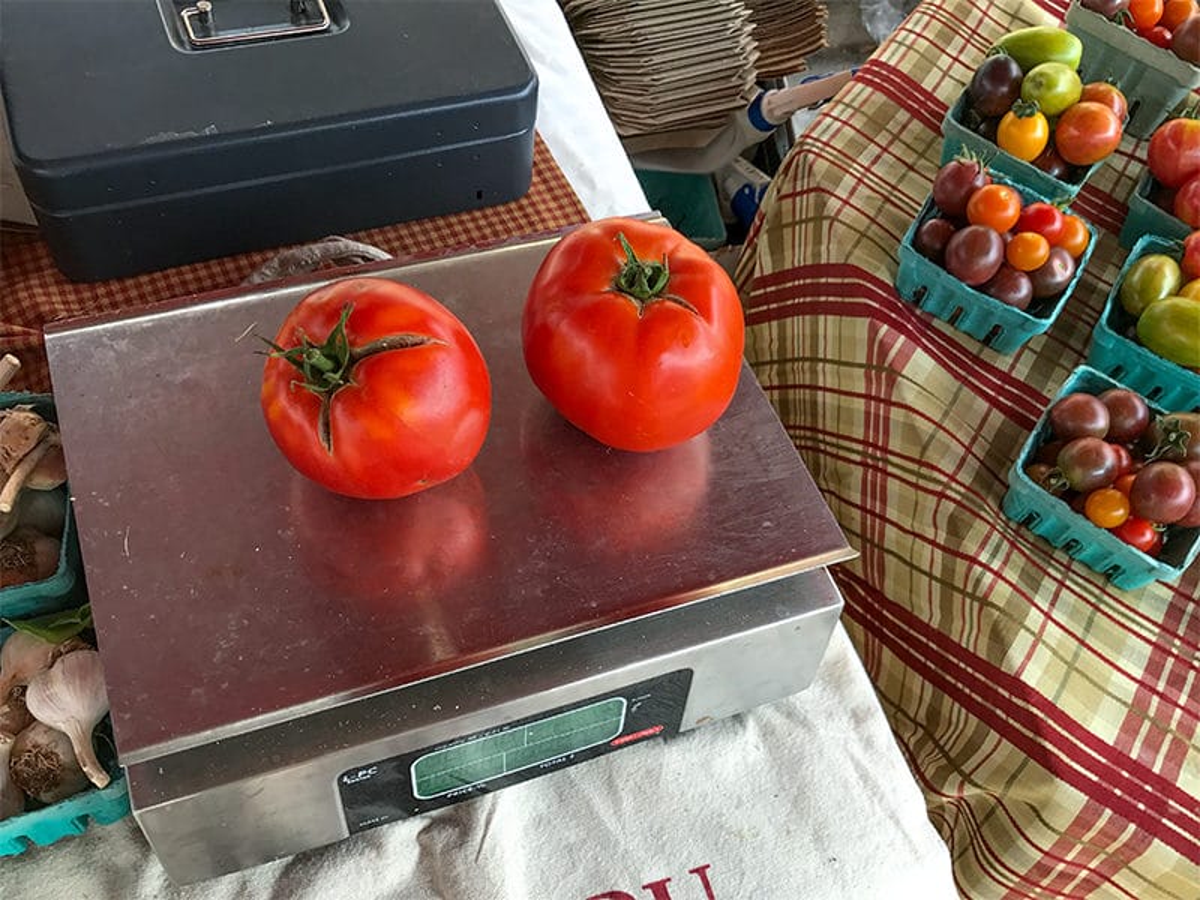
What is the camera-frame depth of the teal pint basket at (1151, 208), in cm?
112.4
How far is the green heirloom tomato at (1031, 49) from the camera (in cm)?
117.6
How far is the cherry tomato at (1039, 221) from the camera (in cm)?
104.5
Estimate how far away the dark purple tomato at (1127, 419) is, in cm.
93.3
